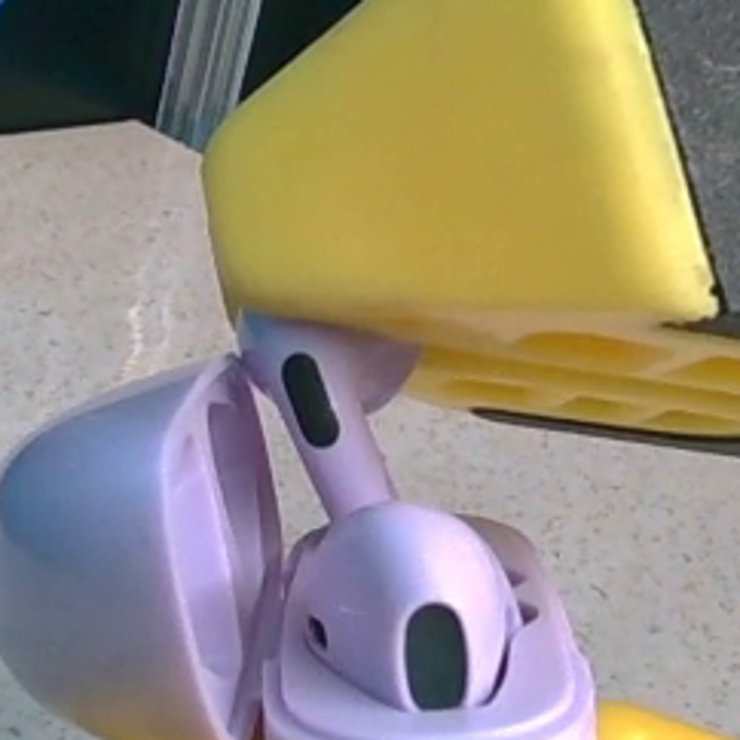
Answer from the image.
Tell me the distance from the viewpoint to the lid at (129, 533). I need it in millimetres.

~67 mm.

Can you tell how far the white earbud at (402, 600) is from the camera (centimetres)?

~6.9 cm.

